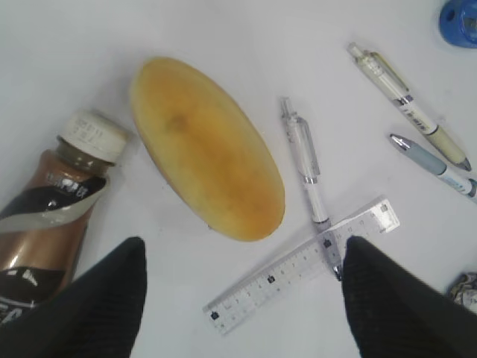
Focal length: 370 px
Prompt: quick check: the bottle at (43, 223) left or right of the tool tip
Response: Left

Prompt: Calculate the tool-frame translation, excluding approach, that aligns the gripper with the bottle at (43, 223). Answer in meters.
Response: Left 0.101 m, then down 0.021 m

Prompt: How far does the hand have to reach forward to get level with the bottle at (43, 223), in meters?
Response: 0.062 m

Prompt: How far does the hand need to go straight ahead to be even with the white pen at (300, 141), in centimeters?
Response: 14.3 cm

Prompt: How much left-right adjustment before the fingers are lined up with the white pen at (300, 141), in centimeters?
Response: Right 4.0 cm

